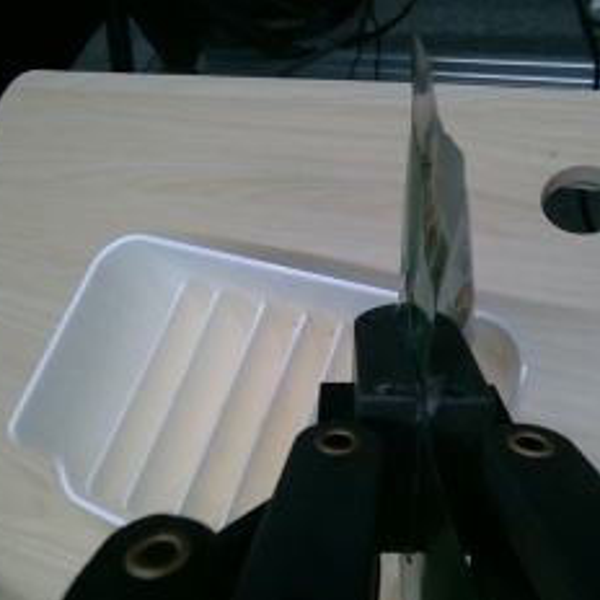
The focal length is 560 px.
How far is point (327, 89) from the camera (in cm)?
43.1
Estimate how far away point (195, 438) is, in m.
0.307
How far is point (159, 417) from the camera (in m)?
0.315
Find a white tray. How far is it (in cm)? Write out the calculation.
Position in the image: (200, 342)
Edge pixels: (113, 523), (254, 261)
Size in pixels = √((254 − 113)² + (523 − 261)²) = 298 px
Actual size ≈ 15.4 cm
Distance = focal length × actual size / size in pixels = 560 × 15.4 / 298 = 28.9 cm
